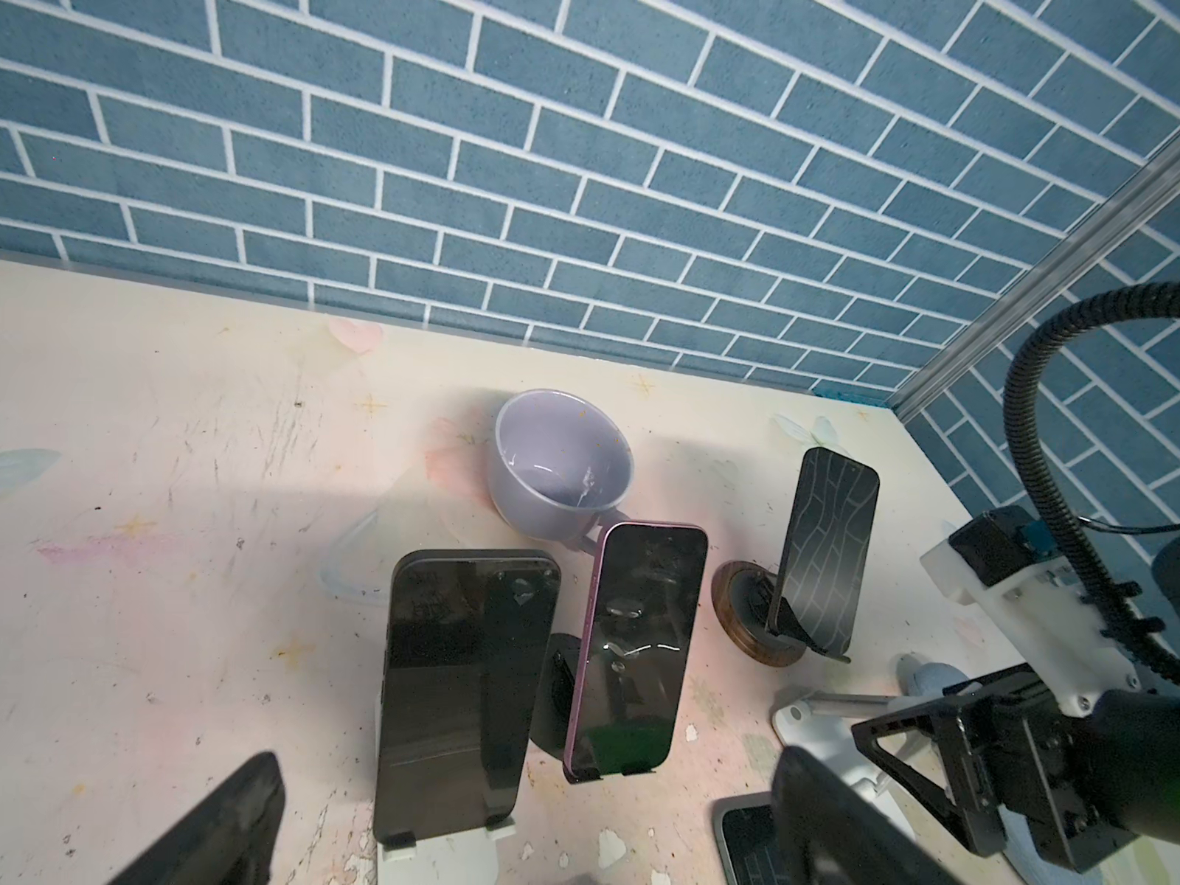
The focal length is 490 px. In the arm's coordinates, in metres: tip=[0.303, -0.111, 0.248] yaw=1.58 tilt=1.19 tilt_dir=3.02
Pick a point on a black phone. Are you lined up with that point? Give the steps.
Black phone: at (463, 691)
Spot straight below the gripper: (378, 879)
Error right in the image ≈ 0.013 m
Error up in the image ≈ 0.054 m
Image right, in the arm's axes = (cos(yaw), sin(yaw)) = (cos(1.58), sin(1.58)) = (-0.009, 1.000)
Image up, in the arm's axes = (-sin(yaw), cos(yaw)) = (-1.000, -0.009)
Move = error right × image right + error up × image up = 0.013 × (-0.009, 1.000) + 0.054 × (-1.000, -0.009) = (-0.054, 0.013) m
Target = tip + move = (0.303, -0.111) + (-0.054, 0.013) = (0.249, -0.098) m
Length of the move = √((-0.054)² + 0.013²) = 0.056 m
Lined up (within 0.02 m)? 0.056 ≥ 0.02, so no
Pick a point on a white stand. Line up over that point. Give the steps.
White stand: at (441, 853)
Spot straight below the gripper: (378, 879)
Error right in the image ≈ 0.032 m
Error up in the image ≈ 0.011 m
Image right, in the arm's axes = (cos(yaw), sin(yaw)) = (cos(1.58), sin(1.58)) = (-0.009, 1.000)
Image up, in the arm's axes = (-sin(yaw), cos(yaw)) = (-1.000, -0.009)
Move = error right × image right + error up × image up = 0.032 × (-0.009, 1.000) + 0.011 × (-1.000, -0.009) = (-0.011, 0.032) m
Target = tip + move = (0.303, -0.111) + (-0.011, 0.032) = (0.292, -0.079) m
Length of the move = √((-0.011)² + 0.032²) = 0.034 m
Already lined up (within 0.02 m)? 0.034 ≥ 0.02, so no
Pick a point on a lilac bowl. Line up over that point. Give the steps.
Lilac bowl: at (559, 466)
Spot straight below the gripper: (378, 879)
Error right in the image ≈ 0.109 m
Error up in the image ≈ 0.282 m
Image right, in the arm's axes = (cos(yaw), sin(yaw)) = (cos(1.58), sin(1.58)) = (-0.009, 1.000)
Image up, in the arm's axes = (-sin(yaw), cos(yaw)) = (-1.000, -0.009)
Move = error right × image right + error up × image up = 0.109 × (-0.009, 1.000) + 0.282 × (-1.000, -0.009) = (-0.283, 0.106) m
Target = tip + move = (0.303, -0.111) + (-0.283, 0.106) = (0.020, -0.005) m
Length of the move = √((-0.283)² + 0.106²) = 0.302 m
Already lined up (within 0.02 m)? 0.302 ≥ 0.02, so no
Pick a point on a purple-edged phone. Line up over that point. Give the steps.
Purple-edged phone: at (640, 650)
Spot straight below the gripper: (378, 879)
Error right in the image ≈ 0.123 m
Error up in the image ≈ 0.095 m
Image right, in the arm's axes = (cos(yaw), sin(yaw)) = (cos(1.58), sin(1.58)) = (-0.009, 1.000)
Image up, in the arm's axes = (-sin(yaw), cos(yaw)) = (-1.000, -0.009)
Move = error right × image right + error up × image up = 0.123 × (-0.009, 1.000) + 0.095 × (-1.000, -0.009) = (-0.096, 0.122) m
Target = tip + move = (0.303, -0.111) + (-0.096, 0.122) = (0.207, 0.011) m
Length of the move = √((-0.096)² + 0.122²) = 0.155 m
Already lined up (within 0.02 m)? 0.155 ≥ 0.02, so no
